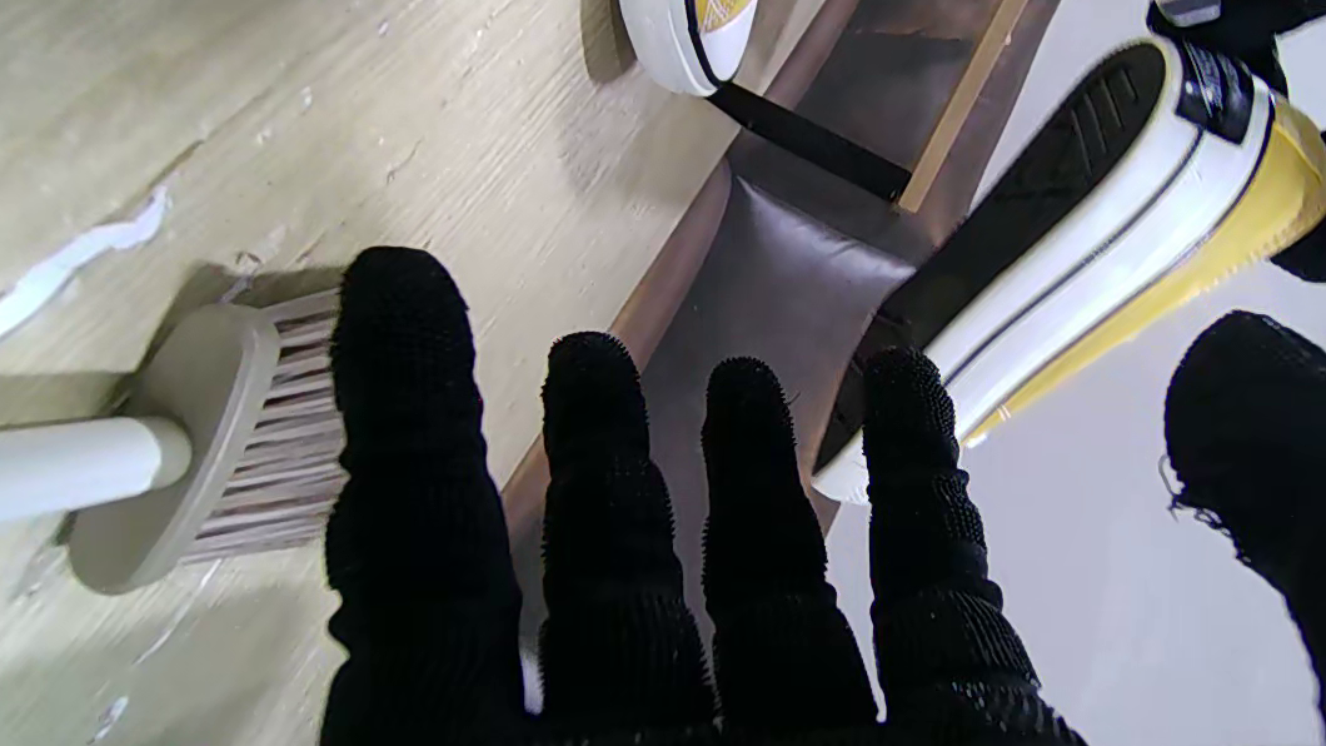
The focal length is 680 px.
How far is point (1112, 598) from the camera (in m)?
0.513
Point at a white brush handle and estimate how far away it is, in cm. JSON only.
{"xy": [10, 475], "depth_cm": 12.9}
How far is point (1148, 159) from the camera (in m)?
0.186
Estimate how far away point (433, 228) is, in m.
0.260
